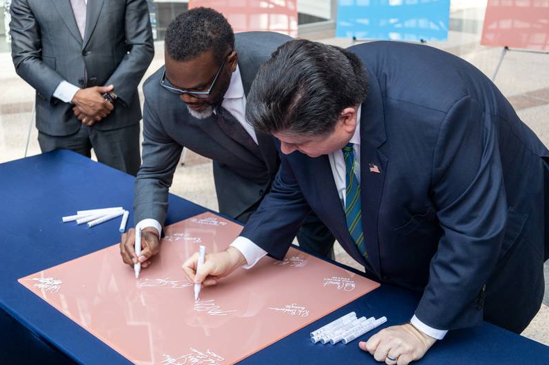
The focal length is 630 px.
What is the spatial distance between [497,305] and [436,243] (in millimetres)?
312

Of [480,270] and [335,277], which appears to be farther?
[335,277]

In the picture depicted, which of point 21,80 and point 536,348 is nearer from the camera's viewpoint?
point 536,348

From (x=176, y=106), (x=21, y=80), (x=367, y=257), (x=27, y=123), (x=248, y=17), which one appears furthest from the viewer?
(x=21, y=80)

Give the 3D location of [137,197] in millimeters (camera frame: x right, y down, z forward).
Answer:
(-452, 49, 2081)

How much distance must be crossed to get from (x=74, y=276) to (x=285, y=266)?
596 mm

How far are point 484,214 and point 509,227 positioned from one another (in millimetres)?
309

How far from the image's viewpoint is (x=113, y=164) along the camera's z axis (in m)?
3.12

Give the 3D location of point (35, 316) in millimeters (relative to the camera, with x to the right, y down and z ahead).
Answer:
(-599, 336, 1579)

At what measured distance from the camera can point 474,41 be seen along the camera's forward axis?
24.5 ft

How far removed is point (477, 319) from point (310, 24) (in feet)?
20.7

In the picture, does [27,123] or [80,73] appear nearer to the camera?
[80,73]

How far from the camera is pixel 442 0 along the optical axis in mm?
4316

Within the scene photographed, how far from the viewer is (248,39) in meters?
2.14

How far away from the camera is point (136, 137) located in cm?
322

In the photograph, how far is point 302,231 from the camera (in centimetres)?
262

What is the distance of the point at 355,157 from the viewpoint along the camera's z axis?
1523 mm

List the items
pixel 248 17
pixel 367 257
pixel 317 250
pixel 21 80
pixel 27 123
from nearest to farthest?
1. pixel 367 257
2. pixel 317 250
3. pixel 248 17
4. pixel 27 123
5. pixel 21 80

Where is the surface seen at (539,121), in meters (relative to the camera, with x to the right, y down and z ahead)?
(2.19, -0.51, 5.18)

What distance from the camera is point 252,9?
4573 mm

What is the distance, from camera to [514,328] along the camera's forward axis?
70.5 inches

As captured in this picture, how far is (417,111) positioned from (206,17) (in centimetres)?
84

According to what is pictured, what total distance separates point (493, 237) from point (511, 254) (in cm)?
37
